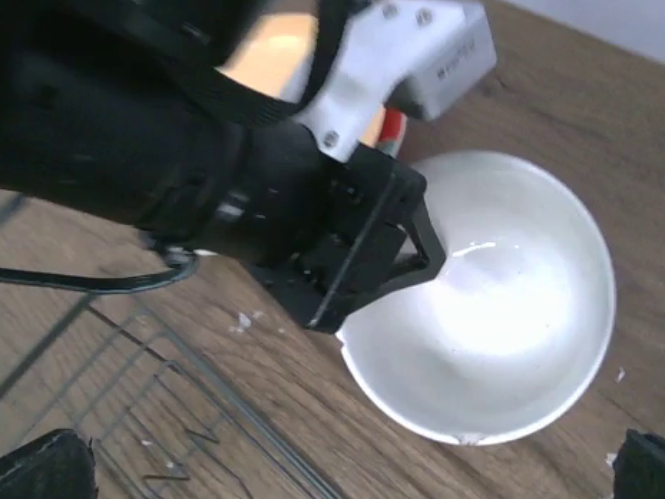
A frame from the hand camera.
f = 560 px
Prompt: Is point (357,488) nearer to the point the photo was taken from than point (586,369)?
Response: No

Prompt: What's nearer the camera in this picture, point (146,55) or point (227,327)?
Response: Point (146,55)

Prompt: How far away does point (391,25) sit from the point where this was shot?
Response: Approximately 202 mm

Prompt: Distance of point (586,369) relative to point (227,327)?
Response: Approximately 292 mm

